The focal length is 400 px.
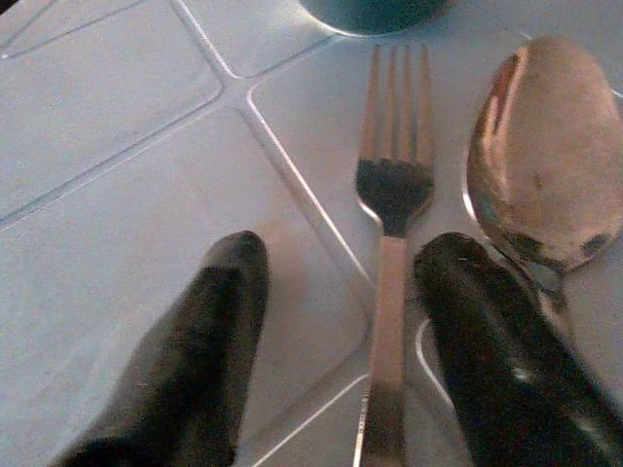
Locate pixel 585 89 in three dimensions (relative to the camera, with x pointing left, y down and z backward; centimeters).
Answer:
(-7.5, -3.8, -10.8)

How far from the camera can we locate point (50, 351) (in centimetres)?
9.6

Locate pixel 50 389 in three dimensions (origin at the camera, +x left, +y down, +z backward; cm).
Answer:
(6.2, 3.8, -9.1)

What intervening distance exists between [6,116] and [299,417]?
0.15m

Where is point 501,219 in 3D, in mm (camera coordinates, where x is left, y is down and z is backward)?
(-47, -2, -97)

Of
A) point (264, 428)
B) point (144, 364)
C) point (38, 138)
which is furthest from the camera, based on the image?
point (38, 138)

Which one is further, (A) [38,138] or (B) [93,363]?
(A) [38,138]

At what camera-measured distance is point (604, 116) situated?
10.3cm

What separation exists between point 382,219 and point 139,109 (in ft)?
0.32

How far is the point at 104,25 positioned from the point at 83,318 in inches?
5.57

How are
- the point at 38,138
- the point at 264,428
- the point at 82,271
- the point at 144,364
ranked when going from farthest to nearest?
the point at 38,138
the point at 82,271
the point at 264,428
the point at 144,364

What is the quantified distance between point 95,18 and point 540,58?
185mm

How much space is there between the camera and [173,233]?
109 millimetres

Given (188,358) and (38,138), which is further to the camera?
(38,138)

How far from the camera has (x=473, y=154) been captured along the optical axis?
110mm

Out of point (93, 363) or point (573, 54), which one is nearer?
point (93, 363)

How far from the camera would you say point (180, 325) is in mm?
67

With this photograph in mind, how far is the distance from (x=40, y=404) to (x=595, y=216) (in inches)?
5.37

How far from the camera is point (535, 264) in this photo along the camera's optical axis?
0.09 meters

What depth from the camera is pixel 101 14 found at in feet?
0.60

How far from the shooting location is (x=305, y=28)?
15.4 centimetres

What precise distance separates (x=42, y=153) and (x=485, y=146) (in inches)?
5.60

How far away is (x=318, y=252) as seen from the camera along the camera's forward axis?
105 millimetres
